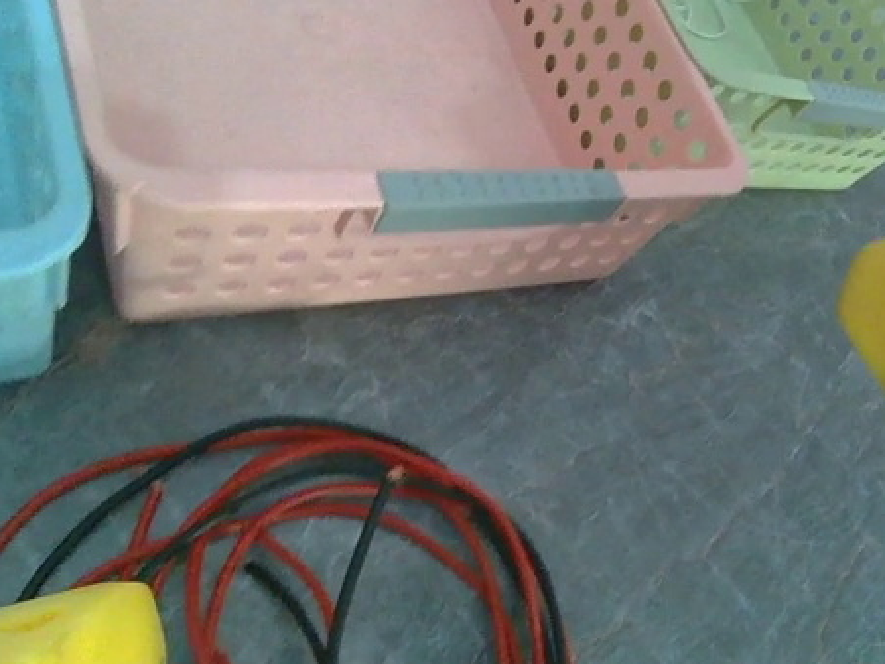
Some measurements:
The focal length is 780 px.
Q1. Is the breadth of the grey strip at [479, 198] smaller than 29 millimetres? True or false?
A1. True

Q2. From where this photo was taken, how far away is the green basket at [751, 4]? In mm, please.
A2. 506

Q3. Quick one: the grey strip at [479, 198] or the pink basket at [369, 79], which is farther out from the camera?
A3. pink basket

